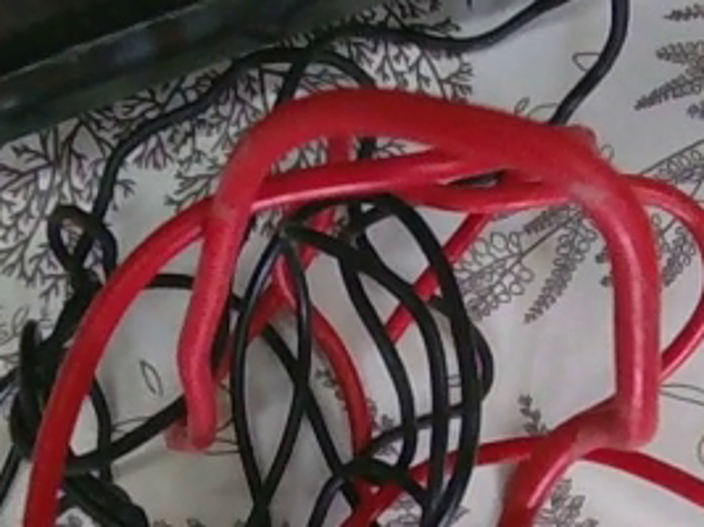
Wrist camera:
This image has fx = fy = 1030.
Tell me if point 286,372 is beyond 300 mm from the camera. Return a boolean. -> False
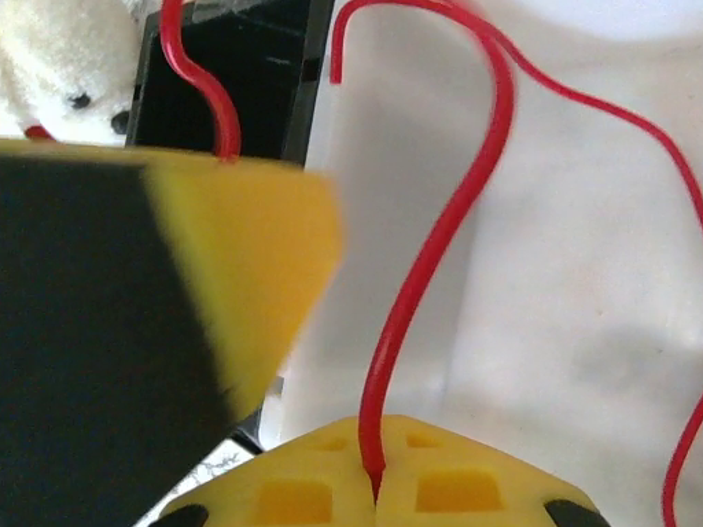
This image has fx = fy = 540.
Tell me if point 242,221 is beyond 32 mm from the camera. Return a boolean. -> True
